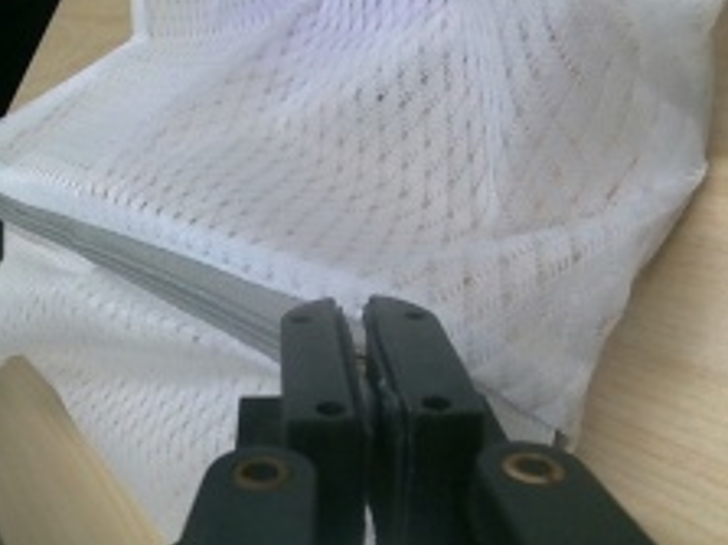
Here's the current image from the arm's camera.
Point to the bag, then give the depth in millimetres. If it isn't there, say "n/a". Answer: (x=383, y=122), 175 mm
Does the camera see point (x=1, y=471) from a shorter distance than point (x=383, y=138)? Answer: No.
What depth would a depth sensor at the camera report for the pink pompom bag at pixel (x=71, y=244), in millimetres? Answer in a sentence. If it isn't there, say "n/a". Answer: n/a
Which object, point (x=426, y=122) or point (x=569, y=334), has more distance to the camera? Answer in a sentence. Answer: The farther one is point (x=426, y=122).
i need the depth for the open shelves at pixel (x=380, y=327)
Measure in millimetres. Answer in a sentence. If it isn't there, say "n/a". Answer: n/a
